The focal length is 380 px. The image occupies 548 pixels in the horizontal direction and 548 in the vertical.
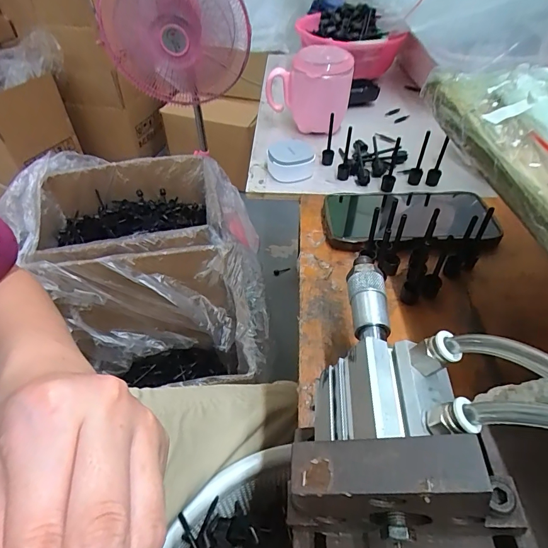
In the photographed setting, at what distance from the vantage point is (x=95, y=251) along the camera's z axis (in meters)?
0.773

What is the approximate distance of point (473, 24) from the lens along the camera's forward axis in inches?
16.73

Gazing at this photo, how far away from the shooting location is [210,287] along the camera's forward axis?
2.595ft

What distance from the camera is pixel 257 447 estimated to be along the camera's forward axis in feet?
1.378

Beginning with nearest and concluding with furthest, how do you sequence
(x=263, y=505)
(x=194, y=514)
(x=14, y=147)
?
(x=194, y=514)
(x=263, y=505)
(x=14, y=147)

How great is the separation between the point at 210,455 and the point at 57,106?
1.680 m

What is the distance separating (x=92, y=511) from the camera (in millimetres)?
111

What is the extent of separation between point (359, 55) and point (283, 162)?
25.8 cm

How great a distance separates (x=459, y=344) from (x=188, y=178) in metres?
0.961

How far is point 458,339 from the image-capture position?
0.166 meters

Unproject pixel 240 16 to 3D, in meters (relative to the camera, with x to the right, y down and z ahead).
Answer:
(-0.074, -0.579, 0.858)

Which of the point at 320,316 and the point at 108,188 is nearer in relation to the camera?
the point at 320,316

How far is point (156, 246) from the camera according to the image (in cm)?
79.2

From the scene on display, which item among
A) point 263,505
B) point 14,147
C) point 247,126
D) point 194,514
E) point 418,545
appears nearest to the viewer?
point 418,545

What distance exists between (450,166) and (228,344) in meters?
0.544

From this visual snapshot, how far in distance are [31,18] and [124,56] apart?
86.9cm

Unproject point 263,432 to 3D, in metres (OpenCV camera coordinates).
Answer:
(-0.012, 0.180, 0.433)

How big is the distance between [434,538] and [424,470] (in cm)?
7.1

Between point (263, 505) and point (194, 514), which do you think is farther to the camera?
point (263, 505)

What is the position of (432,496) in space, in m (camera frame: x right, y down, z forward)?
(0.055, 0.077, 0.133)

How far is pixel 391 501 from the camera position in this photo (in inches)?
5.81

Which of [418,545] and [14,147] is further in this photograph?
[14,147]

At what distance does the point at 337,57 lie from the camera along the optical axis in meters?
0.478
